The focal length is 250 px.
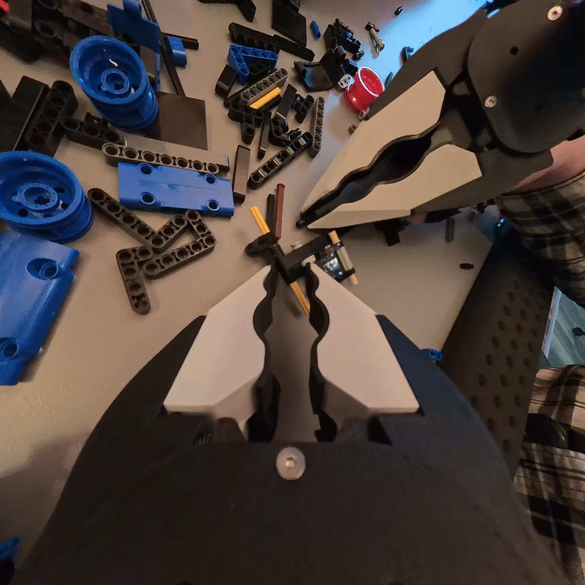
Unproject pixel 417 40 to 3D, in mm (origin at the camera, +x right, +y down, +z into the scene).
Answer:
(163, -329, 320)

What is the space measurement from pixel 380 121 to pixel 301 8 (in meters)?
0.19

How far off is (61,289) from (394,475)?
0.13 m

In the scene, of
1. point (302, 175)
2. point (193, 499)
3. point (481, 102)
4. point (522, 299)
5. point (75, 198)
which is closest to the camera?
point (193, 499)

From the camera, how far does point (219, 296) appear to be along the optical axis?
0.14m

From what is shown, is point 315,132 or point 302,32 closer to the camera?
point 315,132

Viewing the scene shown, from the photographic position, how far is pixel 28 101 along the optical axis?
0.11 m

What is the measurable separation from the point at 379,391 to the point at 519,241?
1.133 feet

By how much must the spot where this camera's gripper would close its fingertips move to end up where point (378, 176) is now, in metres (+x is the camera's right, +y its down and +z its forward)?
(0.068, -0.076, 0.042)

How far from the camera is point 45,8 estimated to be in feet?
0.38

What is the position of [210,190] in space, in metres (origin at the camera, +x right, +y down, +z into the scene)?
(-0.047, -0.058, 0.141)

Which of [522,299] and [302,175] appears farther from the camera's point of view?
[522,299]

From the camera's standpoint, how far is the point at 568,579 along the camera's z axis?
0.16m

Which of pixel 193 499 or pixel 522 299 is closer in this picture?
pixel 193 499

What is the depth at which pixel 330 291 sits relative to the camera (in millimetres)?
108

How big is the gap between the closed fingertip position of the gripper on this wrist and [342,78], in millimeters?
200

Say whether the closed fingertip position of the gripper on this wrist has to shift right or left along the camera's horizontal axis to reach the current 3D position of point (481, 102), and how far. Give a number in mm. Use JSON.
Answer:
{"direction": "right", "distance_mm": 100}

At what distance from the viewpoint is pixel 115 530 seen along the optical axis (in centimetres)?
4.1

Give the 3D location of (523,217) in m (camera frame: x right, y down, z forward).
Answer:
(0.224, -0.073, 0.237)

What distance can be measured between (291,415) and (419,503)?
0.11m

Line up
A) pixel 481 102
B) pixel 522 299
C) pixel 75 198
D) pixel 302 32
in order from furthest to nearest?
pixel 522 299
pixel 302 32
pixel 481 102
pixel 75 198

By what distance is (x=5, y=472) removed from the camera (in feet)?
0.29

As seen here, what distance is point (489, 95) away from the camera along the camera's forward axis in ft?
0.42

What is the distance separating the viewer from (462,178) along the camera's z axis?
140 millimetres

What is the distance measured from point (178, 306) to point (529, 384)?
0.30 m

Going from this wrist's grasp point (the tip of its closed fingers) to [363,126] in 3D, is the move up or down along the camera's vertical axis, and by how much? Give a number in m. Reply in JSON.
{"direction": "up", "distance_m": 0.083}

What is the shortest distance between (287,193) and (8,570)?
209mm
